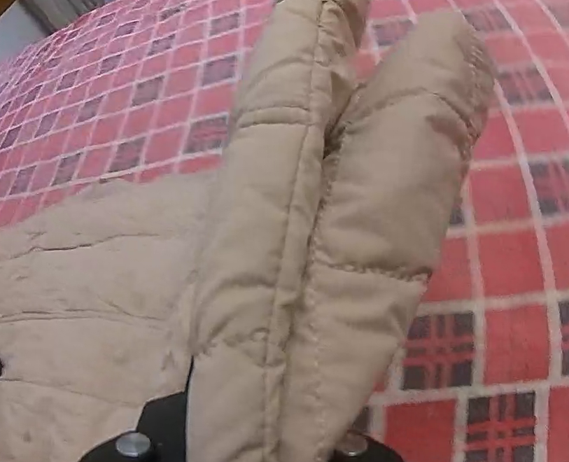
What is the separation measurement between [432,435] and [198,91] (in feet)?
1.245

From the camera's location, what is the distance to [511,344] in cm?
21.1

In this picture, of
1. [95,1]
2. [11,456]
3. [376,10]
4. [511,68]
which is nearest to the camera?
[11,456]

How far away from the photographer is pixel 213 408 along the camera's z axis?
0.075 metres

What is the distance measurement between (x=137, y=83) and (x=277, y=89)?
0.447 meters

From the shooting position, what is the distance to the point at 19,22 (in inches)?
63.30

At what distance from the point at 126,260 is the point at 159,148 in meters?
0.156

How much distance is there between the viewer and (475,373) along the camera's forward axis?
21.0 cm

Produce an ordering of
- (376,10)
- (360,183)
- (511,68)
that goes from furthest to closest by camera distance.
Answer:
(376,10) → (511,68) → (360,183)

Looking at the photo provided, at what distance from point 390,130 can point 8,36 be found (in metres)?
2.142

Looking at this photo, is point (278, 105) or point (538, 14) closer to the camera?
point (278, 105)

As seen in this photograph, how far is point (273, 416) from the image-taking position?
0.248 feet

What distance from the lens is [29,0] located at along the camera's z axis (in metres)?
1.608

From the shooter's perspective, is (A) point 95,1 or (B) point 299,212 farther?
(A) point 95,1

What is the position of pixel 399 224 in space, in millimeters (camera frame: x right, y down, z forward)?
(26, -2, 94)

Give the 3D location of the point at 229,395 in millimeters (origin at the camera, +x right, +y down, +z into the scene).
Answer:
(-10, 31, 76)

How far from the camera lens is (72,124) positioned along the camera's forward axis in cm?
49.7

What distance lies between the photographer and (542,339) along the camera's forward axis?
0.673 ft

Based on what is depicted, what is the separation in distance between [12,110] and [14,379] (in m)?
0.568

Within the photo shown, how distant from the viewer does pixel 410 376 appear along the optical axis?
8.66 inches

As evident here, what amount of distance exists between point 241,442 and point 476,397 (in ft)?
0.590

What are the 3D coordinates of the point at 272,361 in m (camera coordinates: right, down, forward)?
(-0.002, 0.025, 0.080)
